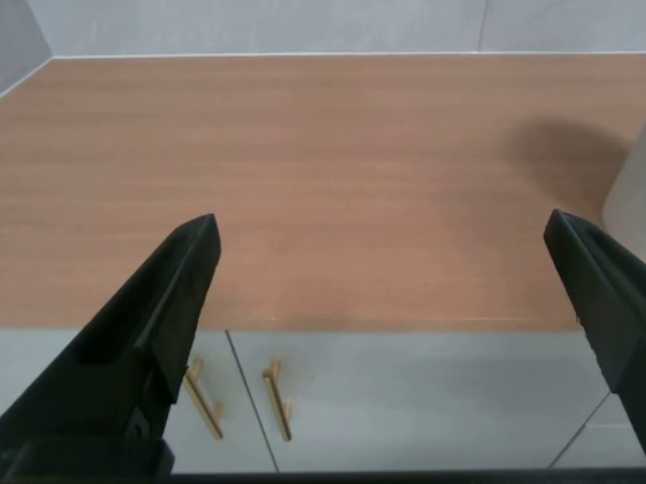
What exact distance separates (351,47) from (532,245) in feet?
1.798

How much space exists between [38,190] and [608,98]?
31.70 inches

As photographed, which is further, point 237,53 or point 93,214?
point 237,53

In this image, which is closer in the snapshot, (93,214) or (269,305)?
(269,305)

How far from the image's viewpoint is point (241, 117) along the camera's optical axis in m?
0.642

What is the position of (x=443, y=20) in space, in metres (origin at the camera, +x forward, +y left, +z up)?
(0.756, -0.213, 0.391)

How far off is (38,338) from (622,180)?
563 mm

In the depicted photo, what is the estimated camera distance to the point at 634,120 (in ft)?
1.949

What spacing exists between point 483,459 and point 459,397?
0.247m

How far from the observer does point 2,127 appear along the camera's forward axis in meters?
0.655

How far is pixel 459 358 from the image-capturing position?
408 mm

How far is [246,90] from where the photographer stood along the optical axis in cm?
70.7

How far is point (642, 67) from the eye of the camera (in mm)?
738

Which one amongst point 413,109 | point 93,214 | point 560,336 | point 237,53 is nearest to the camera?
point 560,336

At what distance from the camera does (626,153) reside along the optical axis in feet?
1.738

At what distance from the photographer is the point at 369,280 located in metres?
0.399

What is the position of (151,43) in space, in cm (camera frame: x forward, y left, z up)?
(82.2, 31.2, 36.4)

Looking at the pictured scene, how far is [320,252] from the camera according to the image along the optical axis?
430mm

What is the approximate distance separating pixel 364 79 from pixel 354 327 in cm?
49.7

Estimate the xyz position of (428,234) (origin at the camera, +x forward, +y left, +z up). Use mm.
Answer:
(439, -108, 8)

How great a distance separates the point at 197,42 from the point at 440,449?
798 mm

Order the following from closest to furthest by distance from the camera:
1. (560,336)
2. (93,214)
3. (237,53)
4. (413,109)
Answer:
(560,336)
(93,214)
(413,109)
(237,53)
